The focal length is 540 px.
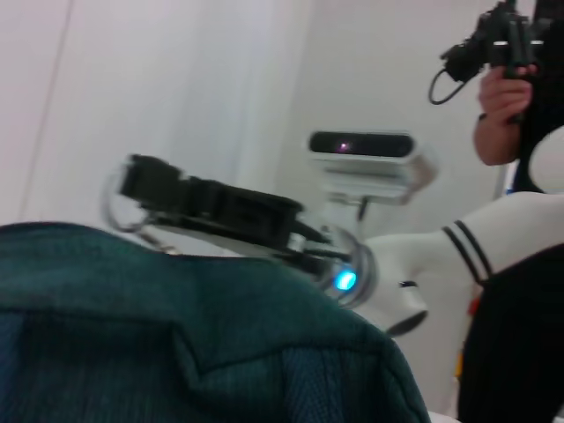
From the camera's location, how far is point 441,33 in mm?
1394

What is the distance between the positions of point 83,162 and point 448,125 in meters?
0.982

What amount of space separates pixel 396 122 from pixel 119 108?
86.3 cm

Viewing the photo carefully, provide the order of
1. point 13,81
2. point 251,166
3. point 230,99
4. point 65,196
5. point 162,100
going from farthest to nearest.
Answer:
point 251,166 → point 230,99 → point 162,100 → point 65,196 → point 13,81

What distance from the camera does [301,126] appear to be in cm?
146.7

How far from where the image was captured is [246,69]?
1117 millimetres

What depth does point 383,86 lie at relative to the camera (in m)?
1.423

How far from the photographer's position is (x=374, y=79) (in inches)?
56.36

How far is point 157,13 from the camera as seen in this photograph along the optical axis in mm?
764

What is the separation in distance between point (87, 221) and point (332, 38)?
973mm

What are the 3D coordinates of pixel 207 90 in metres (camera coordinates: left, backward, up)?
(0.124, -0.970, 0.224)

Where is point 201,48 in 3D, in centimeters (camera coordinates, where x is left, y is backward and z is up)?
(12.7, -91.1, 28.1)

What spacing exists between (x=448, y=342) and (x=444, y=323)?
1.86 inches

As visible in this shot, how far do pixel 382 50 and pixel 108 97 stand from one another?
3.037ft

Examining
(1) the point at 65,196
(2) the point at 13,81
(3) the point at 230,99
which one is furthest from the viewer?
(3) the point at 230,99

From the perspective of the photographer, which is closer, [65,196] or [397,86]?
[65,196]

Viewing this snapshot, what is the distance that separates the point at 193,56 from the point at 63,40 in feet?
1.027

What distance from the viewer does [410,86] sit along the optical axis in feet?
4.618

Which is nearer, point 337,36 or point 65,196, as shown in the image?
point 65,196

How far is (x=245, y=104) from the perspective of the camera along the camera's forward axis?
1.154 metres

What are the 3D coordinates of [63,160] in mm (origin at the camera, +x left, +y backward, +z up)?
(255, -648, 64)

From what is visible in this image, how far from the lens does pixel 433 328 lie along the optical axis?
1.379 m

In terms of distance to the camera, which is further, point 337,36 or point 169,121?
point 337,36
